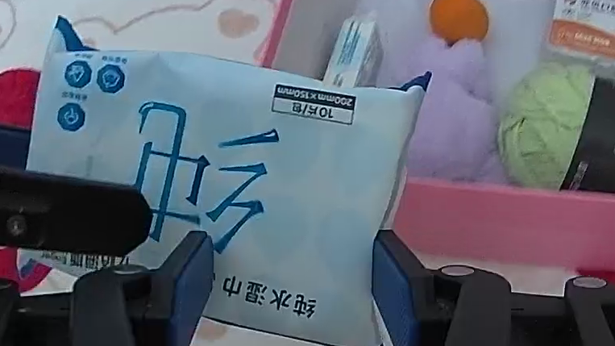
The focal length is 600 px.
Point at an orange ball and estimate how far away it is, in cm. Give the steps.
Location: (459, 14)
Opposite edges: (428, 20), (488, 12)
Apparent size = sqrt((488 - 428)^2 + (20 - 12)^2) = 61 px
Physical size ≈ 4.2 cm
Depth = focal length * physical size / apparent size = 600 * 4.2 / 61 = 41.3 cm
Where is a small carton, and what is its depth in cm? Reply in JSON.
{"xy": [357, 53], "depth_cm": 38.3}
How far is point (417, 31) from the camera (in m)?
0.428
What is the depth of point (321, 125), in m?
0.147
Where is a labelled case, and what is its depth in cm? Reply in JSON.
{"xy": [610, 31], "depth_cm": 34.3}
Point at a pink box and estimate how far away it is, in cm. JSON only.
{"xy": [599, 230], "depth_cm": 25.6}
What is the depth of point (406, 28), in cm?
43.2
